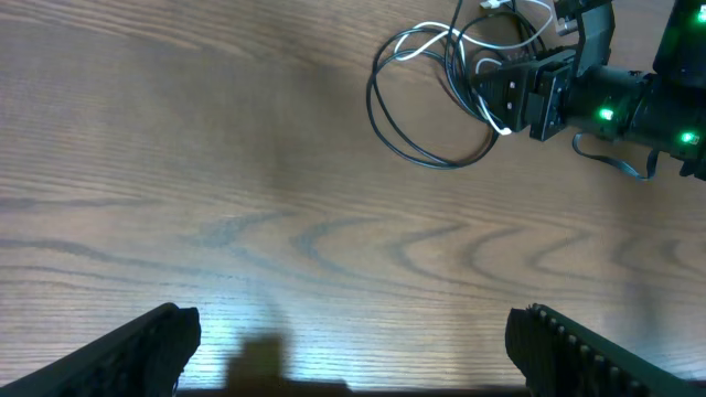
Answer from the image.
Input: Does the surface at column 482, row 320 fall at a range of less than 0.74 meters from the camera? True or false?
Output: True.
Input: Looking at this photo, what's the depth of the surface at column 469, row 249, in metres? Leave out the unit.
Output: 0.457
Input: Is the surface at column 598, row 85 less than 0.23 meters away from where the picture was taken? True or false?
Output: False.
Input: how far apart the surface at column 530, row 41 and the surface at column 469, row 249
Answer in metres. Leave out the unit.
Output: 0.323
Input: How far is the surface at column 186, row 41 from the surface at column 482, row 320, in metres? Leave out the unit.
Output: 0.490
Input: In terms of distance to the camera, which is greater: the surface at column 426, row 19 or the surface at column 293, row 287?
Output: surface at column 426, row 19
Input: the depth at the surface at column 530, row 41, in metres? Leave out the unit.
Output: 0.522
